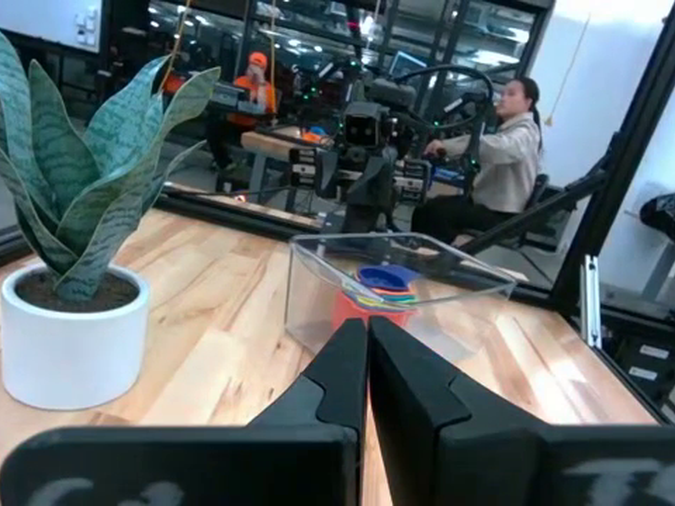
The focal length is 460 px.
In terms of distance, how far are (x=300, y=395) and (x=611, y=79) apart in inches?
184.48

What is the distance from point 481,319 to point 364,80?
348 millimetres

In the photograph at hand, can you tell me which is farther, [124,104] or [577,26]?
[577,26]

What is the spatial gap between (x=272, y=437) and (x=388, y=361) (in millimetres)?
50

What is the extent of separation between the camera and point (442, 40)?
383.3cm

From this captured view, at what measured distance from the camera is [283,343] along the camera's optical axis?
1.486ft

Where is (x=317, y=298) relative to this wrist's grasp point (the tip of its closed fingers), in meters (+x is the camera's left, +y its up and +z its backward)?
(0.027, -0.024, -0.330)

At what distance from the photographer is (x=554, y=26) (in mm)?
3837

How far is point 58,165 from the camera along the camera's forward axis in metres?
0.279

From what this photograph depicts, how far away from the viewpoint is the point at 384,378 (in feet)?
0.280

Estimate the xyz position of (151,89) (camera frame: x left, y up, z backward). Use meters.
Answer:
(0.134, 0.117, -0.322)

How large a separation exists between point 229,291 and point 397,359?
0.468 m

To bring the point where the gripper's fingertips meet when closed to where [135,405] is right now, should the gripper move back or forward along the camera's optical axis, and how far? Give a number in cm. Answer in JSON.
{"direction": "forward", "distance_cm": 21.5}

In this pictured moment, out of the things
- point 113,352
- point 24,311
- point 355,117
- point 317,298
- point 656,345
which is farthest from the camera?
point 656,345

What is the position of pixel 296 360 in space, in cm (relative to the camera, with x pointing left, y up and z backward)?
(4.0, -10.3, -43.2)

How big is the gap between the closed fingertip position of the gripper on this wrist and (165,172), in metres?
0.247

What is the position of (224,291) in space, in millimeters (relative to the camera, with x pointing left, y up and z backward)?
(132, -45, -525)

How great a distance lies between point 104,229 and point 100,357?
8.9 cm

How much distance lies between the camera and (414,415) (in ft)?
0.227

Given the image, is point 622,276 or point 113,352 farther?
point 622,276

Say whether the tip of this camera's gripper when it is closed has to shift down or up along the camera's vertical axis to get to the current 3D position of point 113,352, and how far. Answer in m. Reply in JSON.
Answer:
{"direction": "down", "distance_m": 0.049}

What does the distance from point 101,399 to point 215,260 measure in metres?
0.302

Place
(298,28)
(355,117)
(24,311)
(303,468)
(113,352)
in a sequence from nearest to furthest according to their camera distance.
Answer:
(303,468)
(24,311)
(113,352)
(355,117)
(298,28)

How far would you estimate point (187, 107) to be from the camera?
0.271m

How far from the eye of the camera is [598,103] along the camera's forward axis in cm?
392.2

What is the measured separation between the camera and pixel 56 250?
0.284 metres

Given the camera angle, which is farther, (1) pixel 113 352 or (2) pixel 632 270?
(2) pixel 632 270
